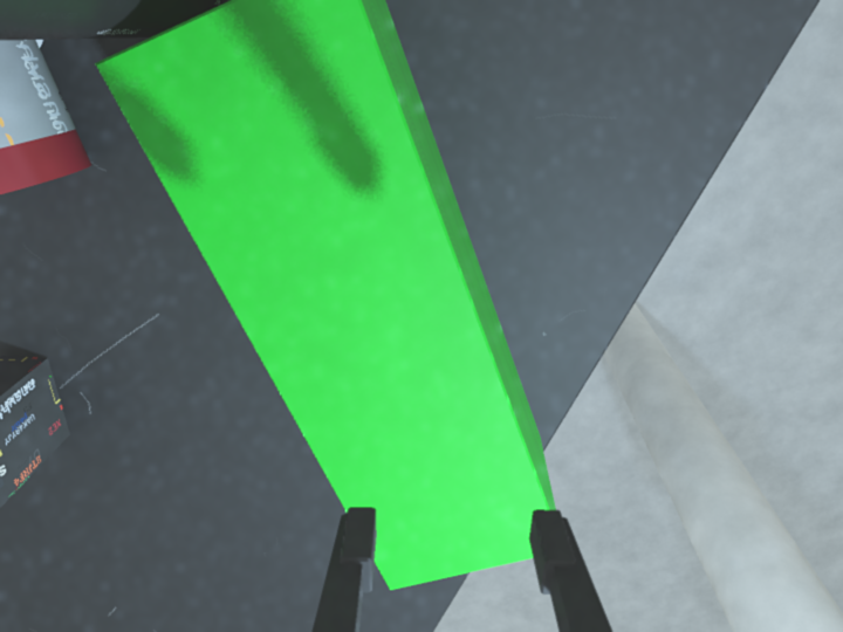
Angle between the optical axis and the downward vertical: 26 degrees
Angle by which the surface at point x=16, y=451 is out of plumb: 0 degrees
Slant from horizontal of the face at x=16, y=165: 42 degrees
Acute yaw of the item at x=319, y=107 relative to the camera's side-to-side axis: 69 degrees
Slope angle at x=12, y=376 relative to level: 90 degrees
